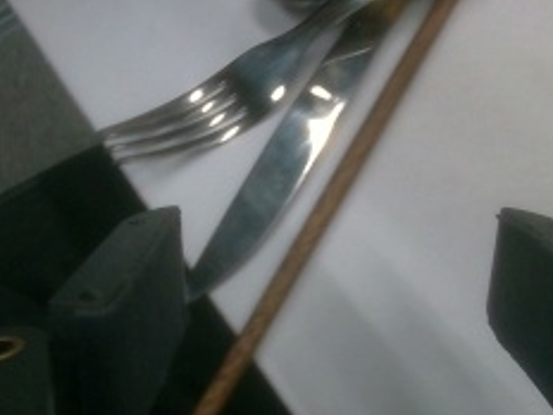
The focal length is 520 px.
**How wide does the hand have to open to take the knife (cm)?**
1.5 cm

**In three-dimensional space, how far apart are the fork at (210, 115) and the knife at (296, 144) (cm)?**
2.9 cm

